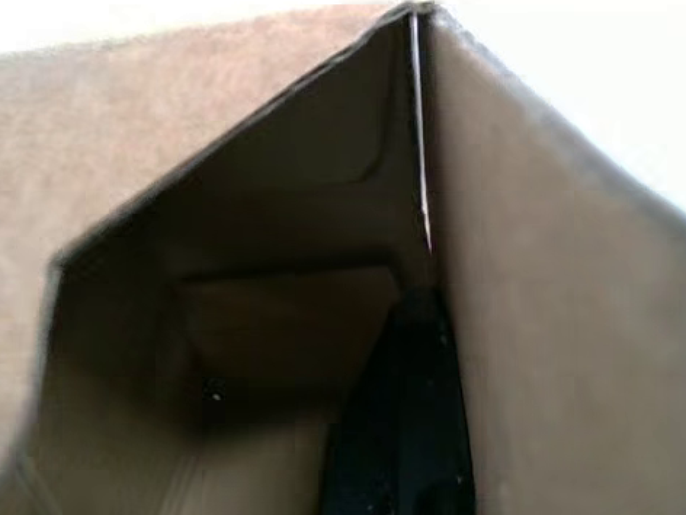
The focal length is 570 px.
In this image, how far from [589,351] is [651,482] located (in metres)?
0.016

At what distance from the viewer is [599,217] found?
43 mm

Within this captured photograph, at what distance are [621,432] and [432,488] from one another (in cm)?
2.4

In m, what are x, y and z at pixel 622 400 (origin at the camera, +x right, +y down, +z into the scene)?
(0.024, 0.013, 0.048)

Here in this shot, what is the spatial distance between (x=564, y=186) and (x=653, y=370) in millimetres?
18

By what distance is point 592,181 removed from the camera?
45 millimetres

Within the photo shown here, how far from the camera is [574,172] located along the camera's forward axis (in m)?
0.047

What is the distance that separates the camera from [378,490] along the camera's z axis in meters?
0.064

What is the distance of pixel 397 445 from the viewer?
0.067 metres

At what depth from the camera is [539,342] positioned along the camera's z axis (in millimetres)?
59

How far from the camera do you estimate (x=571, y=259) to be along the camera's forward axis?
0.049 meters

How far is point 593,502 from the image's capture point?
6.2cm

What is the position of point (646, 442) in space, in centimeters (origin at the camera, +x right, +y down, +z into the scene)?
(2.3, 1.4, 4.1)

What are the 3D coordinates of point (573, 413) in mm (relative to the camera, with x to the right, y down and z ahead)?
(25, 17, 60)

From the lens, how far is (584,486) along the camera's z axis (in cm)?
6.3

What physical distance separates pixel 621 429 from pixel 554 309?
0.49 inches
